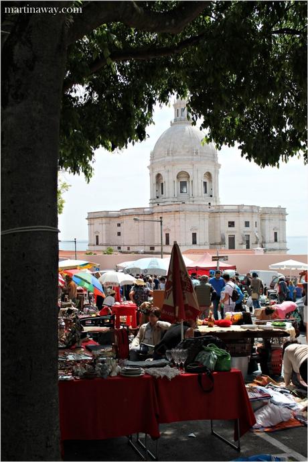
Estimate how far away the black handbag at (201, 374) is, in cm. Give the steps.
Edge pixels: (189, 363), (212, 391)
Physical size ≈ 35.5 cm
Apparent size = √((212 − 189)² + (391 − 363)²) = 36 px
Focal length ≈ 500 px
Distance = focal length × physical size / apparent size = 500 × 35.5 / 36 = 493.1 cm
